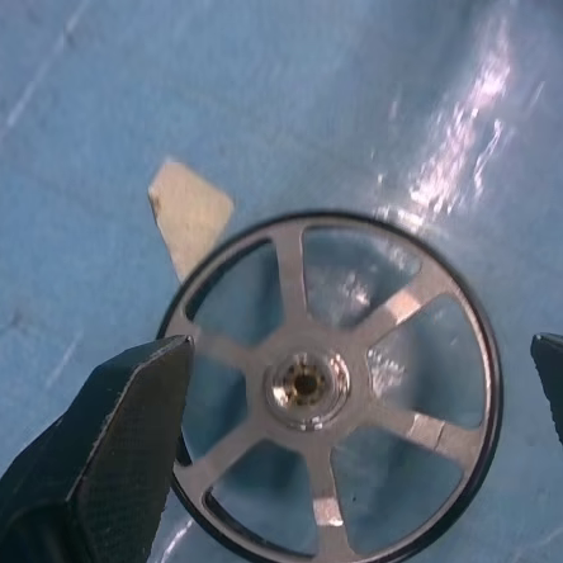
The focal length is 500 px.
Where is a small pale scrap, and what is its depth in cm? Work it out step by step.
Position in the image: (192, 212)
Opposite edges: (148, 198), (214, 245)
Span in the image = sqrt((214 - 148)^2 + (245 - 198)^2) = 81 px
True span: about 2.5 cm
Distance from the camera = focal length * true span / span in the image = 500 * 2.5 / 81 = 15.4 cm
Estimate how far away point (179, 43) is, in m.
0.151
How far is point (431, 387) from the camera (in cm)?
14.2
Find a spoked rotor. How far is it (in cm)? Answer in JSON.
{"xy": [330, 388], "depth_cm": 13.1}
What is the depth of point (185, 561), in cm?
13.6
